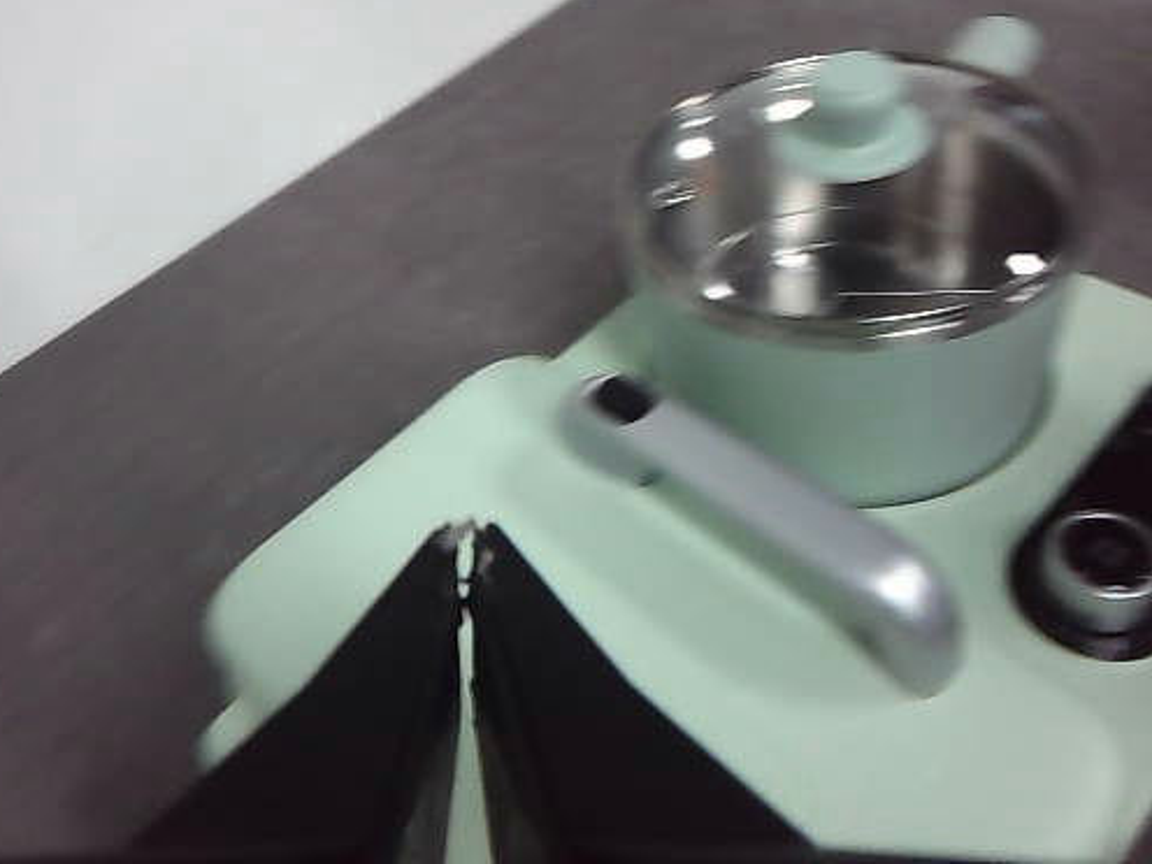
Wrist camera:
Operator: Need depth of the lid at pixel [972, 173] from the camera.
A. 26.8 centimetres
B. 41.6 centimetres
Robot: B
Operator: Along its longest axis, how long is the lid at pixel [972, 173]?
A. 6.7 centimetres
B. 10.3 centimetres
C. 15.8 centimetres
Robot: C
